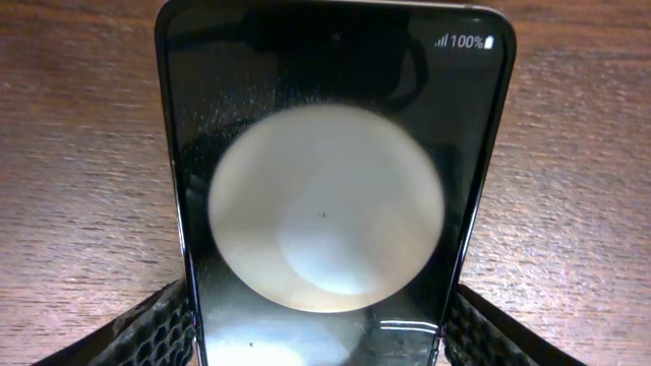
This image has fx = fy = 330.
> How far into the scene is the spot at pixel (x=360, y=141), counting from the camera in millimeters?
Estimated at 69 mm.
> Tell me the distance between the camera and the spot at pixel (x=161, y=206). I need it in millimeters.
Roughly 87 mm.
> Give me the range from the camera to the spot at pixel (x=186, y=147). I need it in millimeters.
It's roughly 71 mm from the lens.
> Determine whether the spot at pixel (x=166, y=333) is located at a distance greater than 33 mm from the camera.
Yes.
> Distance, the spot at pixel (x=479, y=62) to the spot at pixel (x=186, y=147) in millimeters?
63 mm or so.
